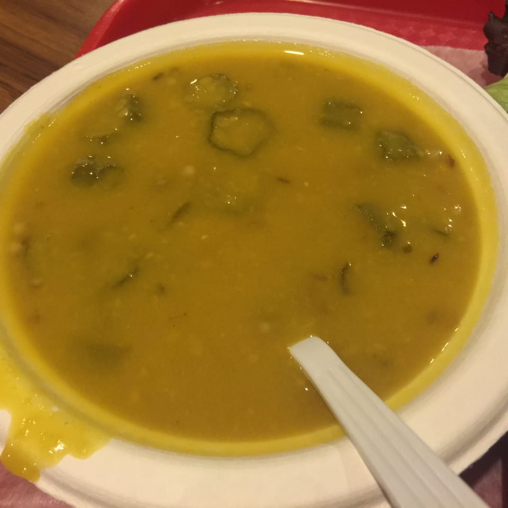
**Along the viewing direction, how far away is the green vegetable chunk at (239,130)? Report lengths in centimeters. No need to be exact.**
21 cm.

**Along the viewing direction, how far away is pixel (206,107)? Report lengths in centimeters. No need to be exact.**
21 cm.

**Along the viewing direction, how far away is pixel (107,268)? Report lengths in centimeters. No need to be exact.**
18 cm.

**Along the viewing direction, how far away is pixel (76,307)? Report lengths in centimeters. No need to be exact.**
18 cm.

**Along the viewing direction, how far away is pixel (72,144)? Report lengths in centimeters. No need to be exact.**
21 cm.

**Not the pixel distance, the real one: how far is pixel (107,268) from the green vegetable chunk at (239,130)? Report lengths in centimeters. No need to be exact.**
5 cm.

